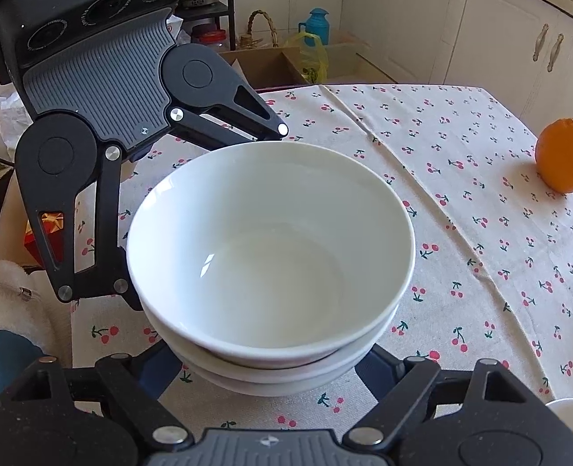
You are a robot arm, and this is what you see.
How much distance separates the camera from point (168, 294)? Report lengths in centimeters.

Point (168, 294) sits about 11.7 cm away.

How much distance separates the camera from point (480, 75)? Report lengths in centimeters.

Point (480, 75) sits about 95.5 cm away.

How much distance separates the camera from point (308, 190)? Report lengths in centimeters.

Point (308, 190) sits about 15.3 cm away.

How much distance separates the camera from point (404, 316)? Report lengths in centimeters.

Point (404, 316) sits about 20.1 cm away.

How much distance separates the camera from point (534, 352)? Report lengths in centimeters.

Point (534, 352) sits about 18.4 cm away.

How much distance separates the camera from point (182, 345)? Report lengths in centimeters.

Point (182, 345) sits about 9.4 cm away.

